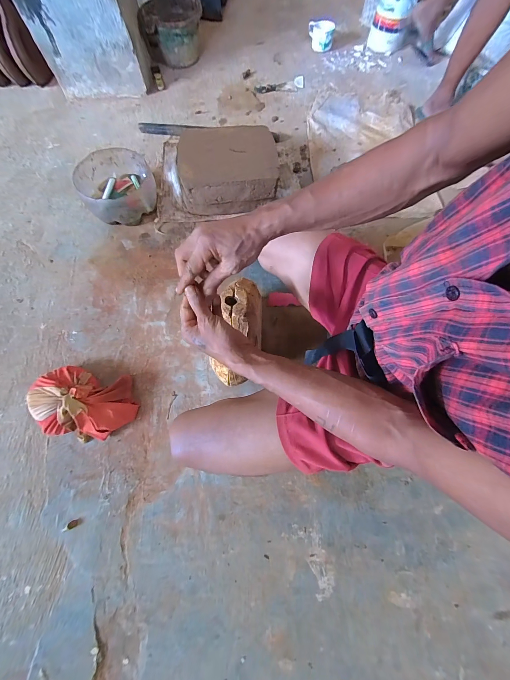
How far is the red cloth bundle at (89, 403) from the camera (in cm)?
67.1
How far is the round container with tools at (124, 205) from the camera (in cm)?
88.9
